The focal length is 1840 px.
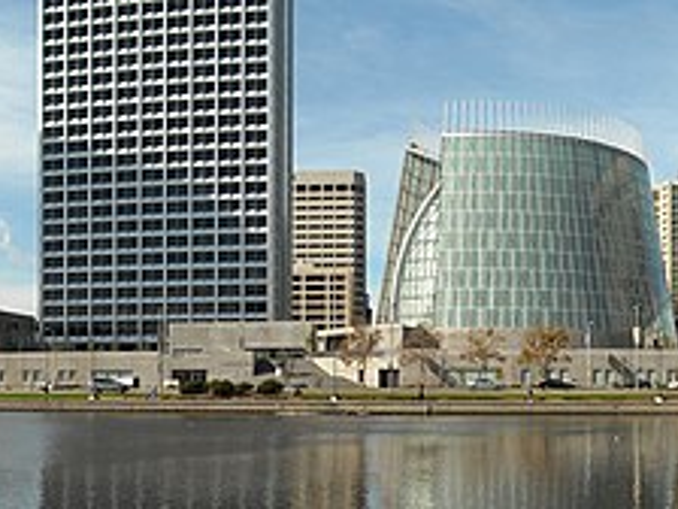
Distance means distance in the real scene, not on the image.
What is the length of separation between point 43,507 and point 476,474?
16.6 meters

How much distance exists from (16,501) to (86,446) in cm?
2448

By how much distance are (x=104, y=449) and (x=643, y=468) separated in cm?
2149

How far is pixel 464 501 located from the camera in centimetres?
5031

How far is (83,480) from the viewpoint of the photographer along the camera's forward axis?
5612 centimetres

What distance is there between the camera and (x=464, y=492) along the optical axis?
52.8 m

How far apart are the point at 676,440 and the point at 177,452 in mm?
21445

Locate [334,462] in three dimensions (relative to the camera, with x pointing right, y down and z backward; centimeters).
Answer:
(-21, 725, -6464)

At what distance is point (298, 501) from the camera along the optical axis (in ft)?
162

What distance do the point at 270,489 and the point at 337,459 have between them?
43.9 feet

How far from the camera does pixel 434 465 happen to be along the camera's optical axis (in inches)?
2498

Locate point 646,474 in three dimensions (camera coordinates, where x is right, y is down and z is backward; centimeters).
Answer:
(951, 689, -5925)

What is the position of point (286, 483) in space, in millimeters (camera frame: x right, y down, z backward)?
(-1614, 6843, -55212)

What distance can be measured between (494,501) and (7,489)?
45.8ft

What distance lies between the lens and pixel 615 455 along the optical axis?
68142 mm

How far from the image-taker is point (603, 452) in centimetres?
6988

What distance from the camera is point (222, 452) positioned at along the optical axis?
229ft

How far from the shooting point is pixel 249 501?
49.5 m
